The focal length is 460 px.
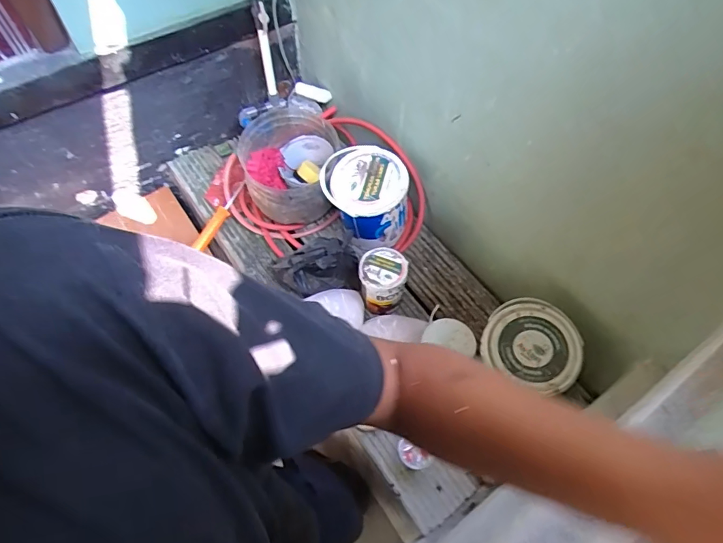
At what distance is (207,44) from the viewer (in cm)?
120.5

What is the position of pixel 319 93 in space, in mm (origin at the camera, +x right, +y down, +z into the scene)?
(-126, -539, 1399)

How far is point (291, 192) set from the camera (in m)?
1.137

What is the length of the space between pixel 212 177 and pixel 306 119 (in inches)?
13.52

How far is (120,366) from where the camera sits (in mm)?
177

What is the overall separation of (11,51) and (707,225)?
51.52 inches

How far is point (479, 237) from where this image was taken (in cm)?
113.0

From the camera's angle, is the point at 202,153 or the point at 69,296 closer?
the point at 69,296

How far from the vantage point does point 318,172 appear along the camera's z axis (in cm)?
117.6

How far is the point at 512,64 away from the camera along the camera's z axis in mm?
739

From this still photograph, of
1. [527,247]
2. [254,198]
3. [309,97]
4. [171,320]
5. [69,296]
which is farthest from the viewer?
[309,97]

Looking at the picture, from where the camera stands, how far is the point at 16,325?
0.499 feet

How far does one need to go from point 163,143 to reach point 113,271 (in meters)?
1.293

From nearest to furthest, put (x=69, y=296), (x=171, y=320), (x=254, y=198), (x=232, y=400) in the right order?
1. (x=69, y=296)
2. (x=171, y=320)
3. (x=232, y=400)
4. (x=254, y=198)

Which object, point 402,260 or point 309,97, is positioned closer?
point 402,260

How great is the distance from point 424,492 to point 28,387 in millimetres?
957

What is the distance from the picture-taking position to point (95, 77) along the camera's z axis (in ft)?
3.401

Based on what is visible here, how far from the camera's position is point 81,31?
3.366 feet

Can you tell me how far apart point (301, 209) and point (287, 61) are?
1.786 ft

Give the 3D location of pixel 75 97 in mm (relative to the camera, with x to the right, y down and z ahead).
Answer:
(-649, -393, 1049)

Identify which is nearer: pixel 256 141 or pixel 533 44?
pixel 533 44

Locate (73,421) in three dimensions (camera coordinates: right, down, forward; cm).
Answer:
(-10.5, 5.4, 16.8)

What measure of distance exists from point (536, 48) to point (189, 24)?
842 mm
